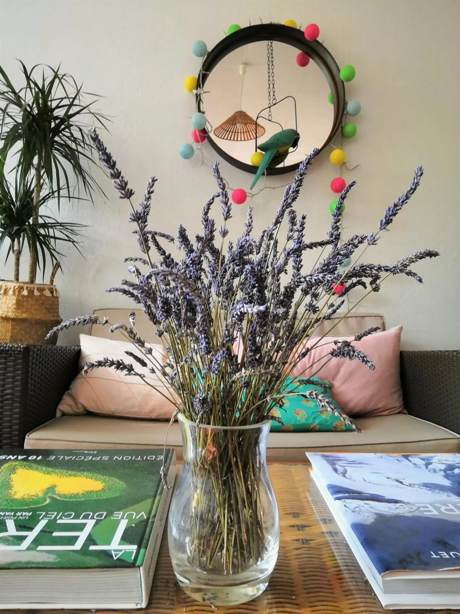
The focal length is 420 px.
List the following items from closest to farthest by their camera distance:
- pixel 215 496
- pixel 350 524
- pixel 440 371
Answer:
1. pixel 215 496
2. pixel 350 524
3. pixel 440 371

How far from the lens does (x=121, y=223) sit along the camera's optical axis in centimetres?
211

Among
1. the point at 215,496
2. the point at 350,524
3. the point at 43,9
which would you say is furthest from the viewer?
the point at 43,9

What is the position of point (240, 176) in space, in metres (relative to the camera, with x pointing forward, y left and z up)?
(2.14, -0.06, 0.66)

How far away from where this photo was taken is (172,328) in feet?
1.66

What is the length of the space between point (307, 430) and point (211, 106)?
5.27 feet

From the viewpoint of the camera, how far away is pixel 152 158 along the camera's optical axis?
2119 mm

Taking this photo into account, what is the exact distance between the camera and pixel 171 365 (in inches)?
20.0

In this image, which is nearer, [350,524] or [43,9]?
[350,524]

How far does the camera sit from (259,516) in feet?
1.60

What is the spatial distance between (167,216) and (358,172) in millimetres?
1008

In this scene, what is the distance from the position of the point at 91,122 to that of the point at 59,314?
0.98m

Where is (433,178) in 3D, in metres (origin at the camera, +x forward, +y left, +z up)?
(2.20, -1.06, 0.67)

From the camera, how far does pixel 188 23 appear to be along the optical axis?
2.11 m

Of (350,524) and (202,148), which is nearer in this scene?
(350,524)

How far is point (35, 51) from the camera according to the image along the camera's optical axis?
6.89 ft

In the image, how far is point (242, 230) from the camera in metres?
2.16

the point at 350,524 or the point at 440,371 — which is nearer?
the point at 350,524

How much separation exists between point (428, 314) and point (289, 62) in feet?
4.80

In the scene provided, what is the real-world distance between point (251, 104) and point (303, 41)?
0.39 metres

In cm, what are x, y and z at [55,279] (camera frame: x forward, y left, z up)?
(211, 87, 14)

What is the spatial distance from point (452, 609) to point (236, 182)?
1941 millimetres

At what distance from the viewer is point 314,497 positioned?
2.49ft
